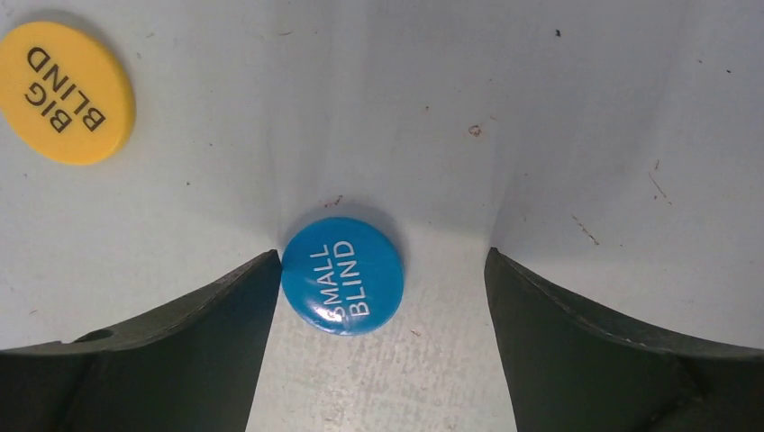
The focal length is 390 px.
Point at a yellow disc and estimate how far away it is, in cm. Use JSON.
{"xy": [68, 103], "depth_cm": 14.1}
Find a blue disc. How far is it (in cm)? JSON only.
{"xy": [343, 267], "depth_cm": 15.0}
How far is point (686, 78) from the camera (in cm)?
12.7
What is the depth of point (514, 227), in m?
0.148
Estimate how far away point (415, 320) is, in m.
0.164
